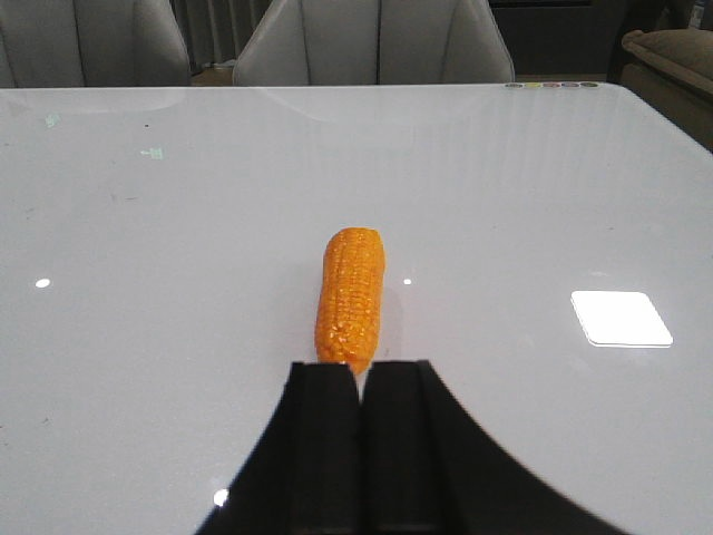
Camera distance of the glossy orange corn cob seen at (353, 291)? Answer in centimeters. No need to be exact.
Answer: 34 centimeters
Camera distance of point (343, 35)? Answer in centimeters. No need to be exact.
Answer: 98 centimeters
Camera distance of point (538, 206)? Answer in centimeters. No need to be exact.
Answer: 51 centimeters
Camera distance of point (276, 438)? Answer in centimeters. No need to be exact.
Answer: 9 centimeters
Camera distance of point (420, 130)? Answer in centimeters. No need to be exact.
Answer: 69 centimeters
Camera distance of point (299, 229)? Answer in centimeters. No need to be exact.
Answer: 49 centimeters
